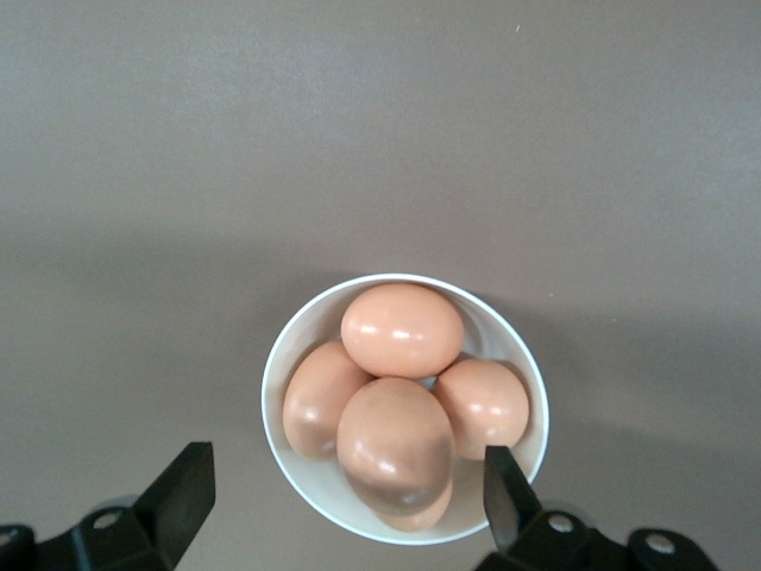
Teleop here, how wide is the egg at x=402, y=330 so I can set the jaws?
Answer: 2.0 inches
